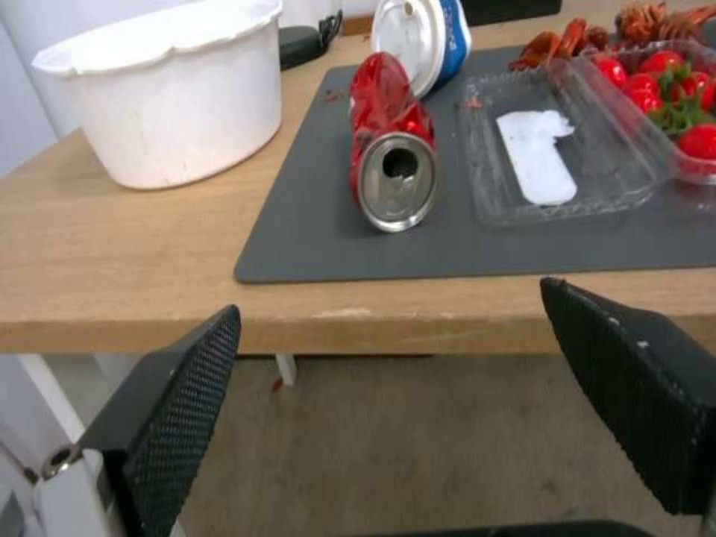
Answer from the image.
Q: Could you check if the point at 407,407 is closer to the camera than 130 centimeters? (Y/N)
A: Y
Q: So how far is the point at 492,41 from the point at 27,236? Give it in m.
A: roughly 0.602 meters
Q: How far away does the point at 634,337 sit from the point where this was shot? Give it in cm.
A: roughly 7.8 centimeters
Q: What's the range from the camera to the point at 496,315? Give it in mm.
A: roughly 200 millimeters
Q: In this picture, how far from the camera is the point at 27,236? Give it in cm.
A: roughly 33.4 centimeters
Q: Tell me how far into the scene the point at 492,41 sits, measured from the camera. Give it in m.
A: roughly 0.544 meters
